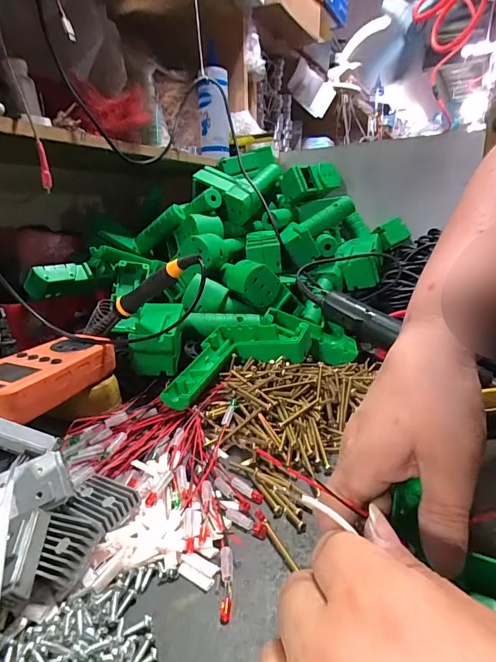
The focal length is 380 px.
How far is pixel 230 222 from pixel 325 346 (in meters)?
0.326

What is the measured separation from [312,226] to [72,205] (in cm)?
49.2

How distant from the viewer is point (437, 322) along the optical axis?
0.199m

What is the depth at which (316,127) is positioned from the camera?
54.09 inches

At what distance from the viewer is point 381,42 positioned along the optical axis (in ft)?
4.424

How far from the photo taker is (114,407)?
377mm

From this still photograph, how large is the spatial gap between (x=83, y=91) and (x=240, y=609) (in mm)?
631

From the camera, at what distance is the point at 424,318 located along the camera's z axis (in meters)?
0.207

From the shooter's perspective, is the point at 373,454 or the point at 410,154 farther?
the point at 410,154

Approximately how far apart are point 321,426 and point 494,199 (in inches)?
8.35

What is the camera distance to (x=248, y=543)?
23.3 centimetres

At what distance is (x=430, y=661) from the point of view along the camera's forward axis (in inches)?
3.59

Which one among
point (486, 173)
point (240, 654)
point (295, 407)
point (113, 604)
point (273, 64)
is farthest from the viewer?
point (273, 64)

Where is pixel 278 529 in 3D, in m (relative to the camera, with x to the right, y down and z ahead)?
(0.019, 0.127, 0.243)

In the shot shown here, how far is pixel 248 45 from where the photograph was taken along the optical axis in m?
0.804

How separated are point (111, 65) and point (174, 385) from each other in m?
0.567

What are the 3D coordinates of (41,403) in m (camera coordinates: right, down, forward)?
(-0.163, 0.057, 0.298)

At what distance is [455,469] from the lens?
17.5cm

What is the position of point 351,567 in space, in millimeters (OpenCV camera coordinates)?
(32, 74, 119)

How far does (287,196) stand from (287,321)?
0.341 metres

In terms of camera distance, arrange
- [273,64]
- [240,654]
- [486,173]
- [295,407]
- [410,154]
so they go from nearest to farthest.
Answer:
1. [240,654]
2. [486,173]
3. [295,407]
4. [410,154]
5. [273,64]

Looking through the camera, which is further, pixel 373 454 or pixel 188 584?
pixel 188 584
